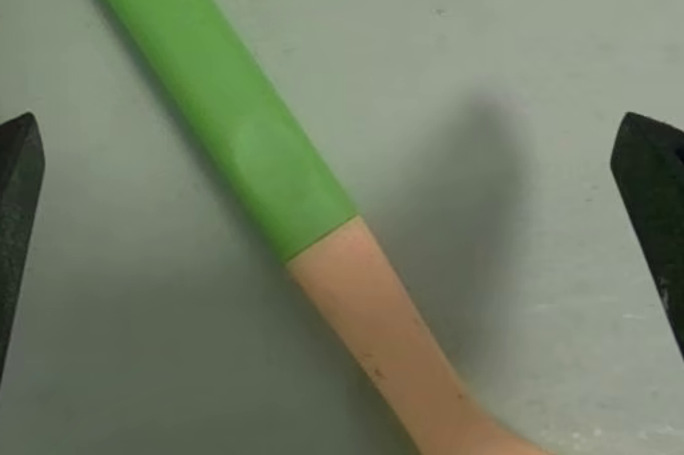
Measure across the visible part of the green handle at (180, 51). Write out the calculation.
Physical size ≈ 1.5 cm
Opposite edges: (154, 70), (226, 21)
Size in the image = √((226 − 154)² + (70 − 21)²) = 87 px
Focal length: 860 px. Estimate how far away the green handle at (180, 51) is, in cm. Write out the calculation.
Depth = focal length × physical size / size in the image = 860 × 1.5 / 87 = 14.8 cm
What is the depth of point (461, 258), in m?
0.15
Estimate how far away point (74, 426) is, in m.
0.15
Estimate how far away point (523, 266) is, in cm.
15.1
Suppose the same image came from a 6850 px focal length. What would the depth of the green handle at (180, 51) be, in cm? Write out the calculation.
Depth = focal length × physical size / size in the image = 6850 × 1.5 / 87 = 118.1 cm
